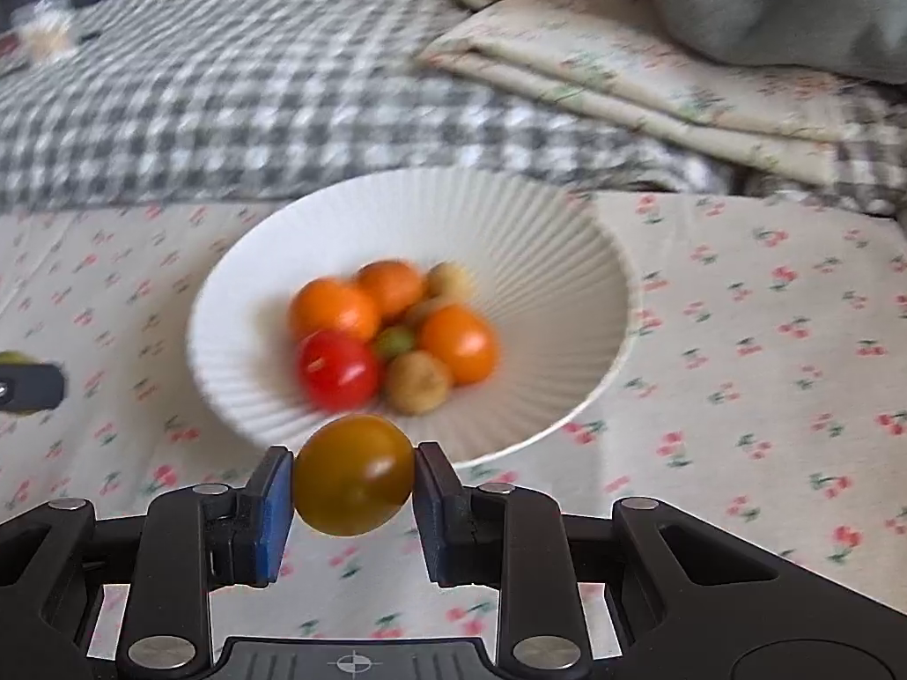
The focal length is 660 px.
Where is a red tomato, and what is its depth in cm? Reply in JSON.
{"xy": [338, 368], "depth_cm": 27.9}
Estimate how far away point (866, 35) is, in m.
0.318
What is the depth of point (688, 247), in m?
0.347
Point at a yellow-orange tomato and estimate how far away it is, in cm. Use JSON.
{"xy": [353, 474], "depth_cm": 13.2}
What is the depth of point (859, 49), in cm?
33.1
